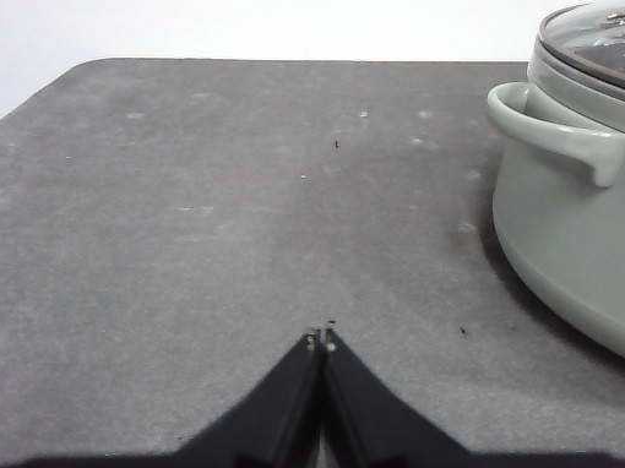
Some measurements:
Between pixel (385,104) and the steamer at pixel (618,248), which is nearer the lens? steamer at pixel (618,248)
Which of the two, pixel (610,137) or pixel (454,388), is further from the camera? pixel (454,388)
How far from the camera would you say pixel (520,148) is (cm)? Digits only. 29.8
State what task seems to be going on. Unclear, perhaps handling cookware
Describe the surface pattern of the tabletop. The tabletop is dark grey and mottled, with scattered pale smudges and a few small dark specks.
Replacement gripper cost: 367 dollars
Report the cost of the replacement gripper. The replacement gripper costs 367 dollars.
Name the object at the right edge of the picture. A pale green pot with a glass lid
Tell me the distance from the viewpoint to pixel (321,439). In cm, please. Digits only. 12.1
